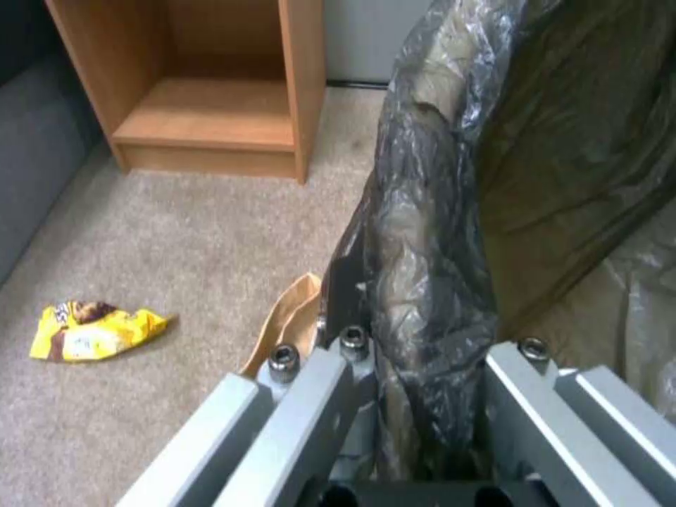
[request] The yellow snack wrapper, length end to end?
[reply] 16.7 cm
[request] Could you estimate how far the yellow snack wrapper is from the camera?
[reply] 47.5 cm
